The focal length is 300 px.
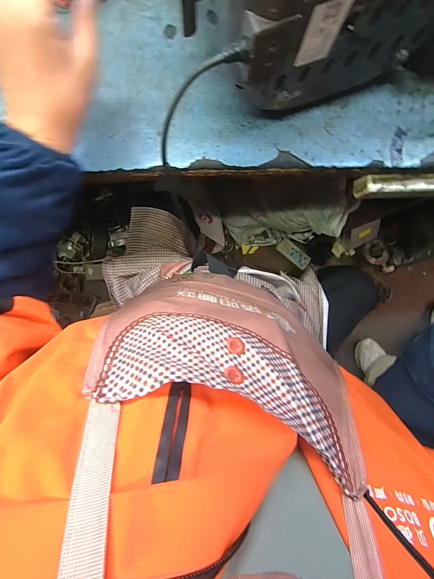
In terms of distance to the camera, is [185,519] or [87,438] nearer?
[185,519]

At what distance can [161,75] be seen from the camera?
16.36 inches

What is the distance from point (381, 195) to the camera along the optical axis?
484mm

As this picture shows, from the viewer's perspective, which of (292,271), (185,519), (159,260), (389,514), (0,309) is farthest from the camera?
(292,271)

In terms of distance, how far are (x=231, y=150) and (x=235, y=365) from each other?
300mm

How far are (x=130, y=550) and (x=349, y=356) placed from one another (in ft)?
4.03

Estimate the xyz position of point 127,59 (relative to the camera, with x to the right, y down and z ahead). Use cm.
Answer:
(-12.3, -31.6, 41.6)

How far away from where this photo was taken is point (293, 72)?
329 mm

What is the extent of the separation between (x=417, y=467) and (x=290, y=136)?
1.346 ft

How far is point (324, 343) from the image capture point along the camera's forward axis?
2.141ft

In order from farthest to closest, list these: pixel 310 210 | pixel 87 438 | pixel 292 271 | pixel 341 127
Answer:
1. pixel 292 271
2. pixel 310 210
3. pixel 341 127
4. pixel 87 438

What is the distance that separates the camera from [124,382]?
220 millimetres

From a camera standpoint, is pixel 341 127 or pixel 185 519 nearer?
pixel 185 519

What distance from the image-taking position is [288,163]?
0.43 meters

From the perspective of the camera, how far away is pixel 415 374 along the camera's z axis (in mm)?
324

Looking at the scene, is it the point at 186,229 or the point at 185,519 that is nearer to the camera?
the point at 185,519

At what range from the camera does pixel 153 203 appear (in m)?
1.16

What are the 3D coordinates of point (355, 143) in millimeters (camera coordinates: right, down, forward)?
(196, -207, 429)

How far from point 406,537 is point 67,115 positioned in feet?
1.44

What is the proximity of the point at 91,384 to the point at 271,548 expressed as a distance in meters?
0.15

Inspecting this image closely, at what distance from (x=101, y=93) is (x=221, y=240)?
798 millimetres

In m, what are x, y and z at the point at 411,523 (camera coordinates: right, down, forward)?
(0.140, 0.168, 0.218)

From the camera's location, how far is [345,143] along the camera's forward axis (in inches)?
16.90
